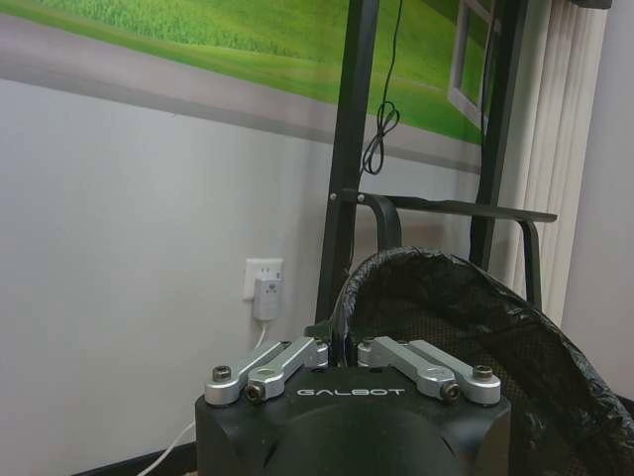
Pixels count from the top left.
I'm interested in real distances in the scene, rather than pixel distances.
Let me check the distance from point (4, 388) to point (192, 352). 28.6 cm
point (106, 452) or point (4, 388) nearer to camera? point (4, 388)
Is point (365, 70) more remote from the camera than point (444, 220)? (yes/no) no
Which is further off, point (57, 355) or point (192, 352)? point (192, 352)
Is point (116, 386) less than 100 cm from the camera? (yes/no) yes
